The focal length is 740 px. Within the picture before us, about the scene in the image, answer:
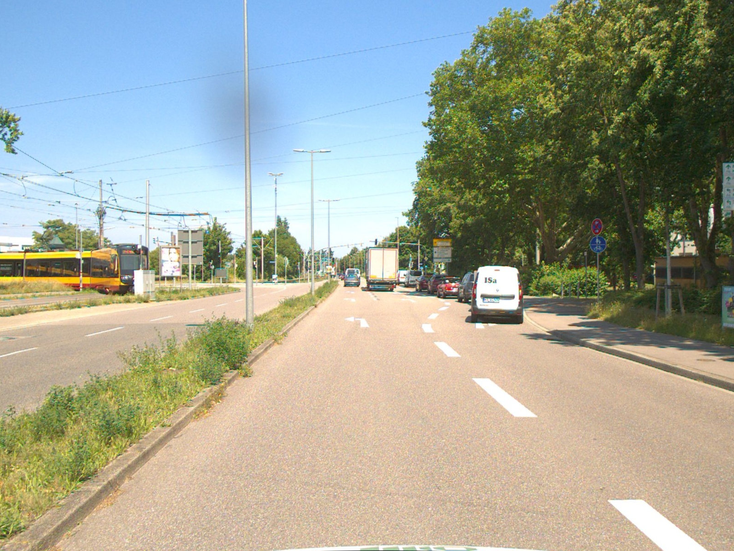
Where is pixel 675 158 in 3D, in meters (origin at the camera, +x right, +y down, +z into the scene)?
(8.26, -2.98, 19.67)

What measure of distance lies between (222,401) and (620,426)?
14.8 feet

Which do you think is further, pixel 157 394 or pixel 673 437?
pixel 157 394

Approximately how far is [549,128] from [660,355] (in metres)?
23.6

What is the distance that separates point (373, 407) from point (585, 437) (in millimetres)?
2527

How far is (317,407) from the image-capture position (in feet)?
28.5

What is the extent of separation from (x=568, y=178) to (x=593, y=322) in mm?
14485

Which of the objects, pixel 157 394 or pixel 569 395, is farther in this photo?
pixel 569 395

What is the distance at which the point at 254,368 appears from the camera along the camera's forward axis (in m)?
12.0

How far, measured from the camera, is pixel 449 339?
18202 millimetres

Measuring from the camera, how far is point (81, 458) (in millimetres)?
5131

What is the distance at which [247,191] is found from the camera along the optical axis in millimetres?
17960

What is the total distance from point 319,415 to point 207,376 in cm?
201

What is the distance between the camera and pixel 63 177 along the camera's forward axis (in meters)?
39.4

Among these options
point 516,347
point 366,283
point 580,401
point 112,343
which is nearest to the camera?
point 580,401

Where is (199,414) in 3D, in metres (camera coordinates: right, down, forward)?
(-1.75, 1.39, 7.82)

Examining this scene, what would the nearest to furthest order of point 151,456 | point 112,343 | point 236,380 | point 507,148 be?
1. point 151,456
2. point 236,380
3. point 112,343
4. point 507,148

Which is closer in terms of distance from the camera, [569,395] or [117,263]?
[569,395]

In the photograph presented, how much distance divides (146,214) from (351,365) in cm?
6533

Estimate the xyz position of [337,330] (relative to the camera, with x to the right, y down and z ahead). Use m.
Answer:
(-0.81, 1.45, 20.46)

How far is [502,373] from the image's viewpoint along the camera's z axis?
11.8m

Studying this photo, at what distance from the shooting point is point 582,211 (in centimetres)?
3885

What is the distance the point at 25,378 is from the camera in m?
11.6
